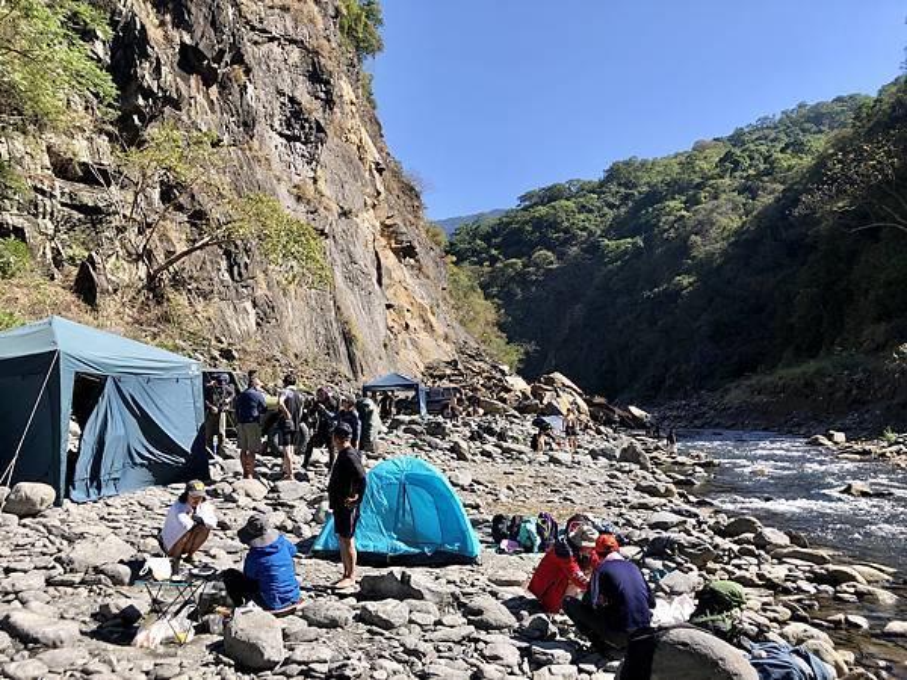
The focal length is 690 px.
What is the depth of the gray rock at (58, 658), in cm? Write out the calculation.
Endpoints: (35, 658), (87, 651)
True size ≈ 38.1 cm
Apparent size = sqrt((87 - 35)^2 + (658 - 651)^2) = 52 px
Depth = focal length * true size / apparent size = 690 * 38.1 / 52 = 505.6 cm
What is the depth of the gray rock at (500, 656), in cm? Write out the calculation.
Endpoints: (481, 649), (520, 659)
True size ≈ 33.8 cm
Apparent size = sqrt((520 - 481)^2 + (659 - 649)^2) = 40 px
Depth = focal length * true size / apparent size = 690 * 33.8 / 40 = 583.0 cm
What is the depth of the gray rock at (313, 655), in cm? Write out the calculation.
Endpoints: (288, 654), (334, 654)
True size ≈ 35.4 cm
Apparent size = 334 - 288 = 46 px
Depth = focal length * true size / apparent size = 690 * 35.4 / 46 = 531.0 cm
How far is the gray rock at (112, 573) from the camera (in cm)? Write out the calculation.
Endpoints: (99, 572), (131, 572)
True size ≈ 30.8 cm
Apparent size = 131 - 99 = 32 px
Depth = focal length * true size / apparent size = 690 * 30.8 / 32 = 664.1 cm
